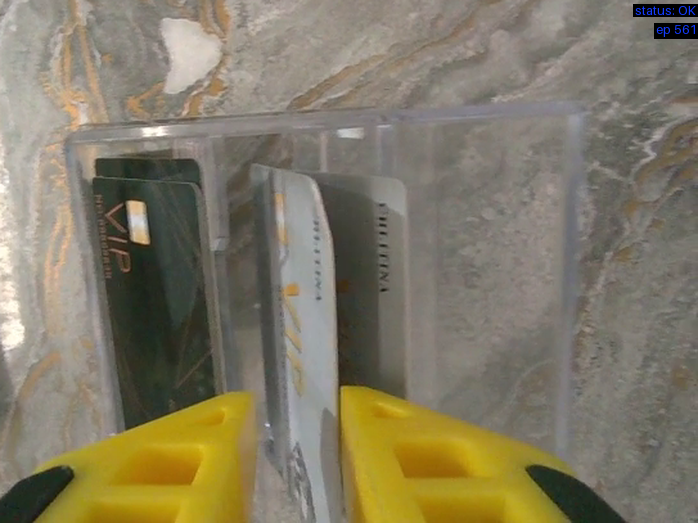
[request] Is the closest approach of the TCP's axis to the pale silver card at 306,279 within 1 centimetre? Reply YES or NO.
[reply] NO
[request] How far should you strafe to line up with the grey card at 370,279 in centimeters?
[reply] right 1.4
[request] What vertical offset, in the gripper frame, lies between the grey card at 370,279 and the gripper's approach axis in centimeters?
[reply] up 2.3
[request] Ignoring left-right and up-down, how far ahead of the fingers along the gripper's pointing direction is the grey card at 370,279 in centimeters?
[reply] 0.8
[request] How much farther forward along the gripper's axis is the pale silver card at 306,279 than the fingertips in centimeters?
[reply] 0.8
